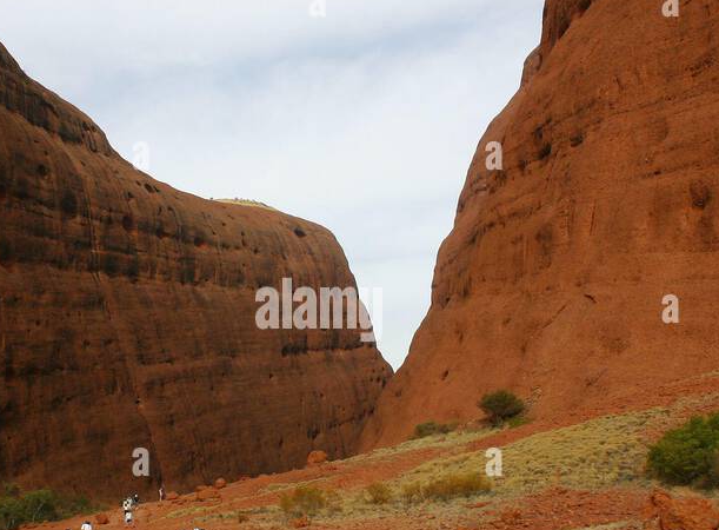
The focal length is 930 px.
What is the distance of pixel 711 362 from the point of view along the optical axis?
25.8 m

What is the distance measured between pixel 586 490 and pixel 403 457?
446 inches

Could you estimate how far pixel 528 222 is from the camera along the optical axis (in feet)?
121

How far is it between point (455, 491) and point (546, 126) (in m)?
22.6

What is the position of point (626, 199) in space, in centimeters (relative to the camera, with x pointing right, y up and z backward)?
(874, 206, -3131)

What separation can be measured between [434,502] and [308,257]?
54585 millimetres

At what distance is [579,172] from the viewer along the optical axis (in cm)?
3396

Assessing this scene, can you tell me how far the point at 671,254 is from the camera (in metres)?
29.4

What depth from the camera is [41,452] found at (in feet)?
114

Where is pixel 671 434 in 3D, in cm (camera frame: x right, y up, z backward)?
(545, -298, -1626)

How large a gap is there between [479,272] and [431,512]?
24.1 meters

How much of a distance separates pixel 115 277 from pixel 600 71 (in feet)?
78.5

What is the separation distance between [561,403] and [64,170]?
82.8ft

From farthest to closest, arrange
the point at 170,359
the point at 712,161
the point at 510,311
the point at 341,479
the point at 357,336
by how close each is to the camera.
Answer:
1. the point at 357,336
2. the point at 170,359
3. the point at 510,311
4. the point at 712,161
5. the point at 341,479

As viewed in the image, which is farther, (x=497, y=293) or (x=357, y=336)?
(x=357, y=336)

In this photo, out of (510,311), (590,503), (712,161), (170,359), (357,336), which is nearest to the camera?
(590,503)

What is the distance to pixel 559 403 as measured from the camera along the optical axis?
28.6 metres

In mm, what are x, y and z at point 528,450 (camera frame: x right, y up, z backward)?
(3677, -4050, -20032)

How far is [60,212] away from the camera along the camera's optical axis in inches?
1606

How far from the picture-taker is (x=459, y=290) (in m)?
42.2

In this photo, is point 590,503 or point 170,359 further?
point 170,359

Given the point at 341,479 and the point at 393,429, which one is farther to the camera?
the point at 393,429

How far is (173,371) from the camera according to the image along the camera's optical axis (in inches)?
1822
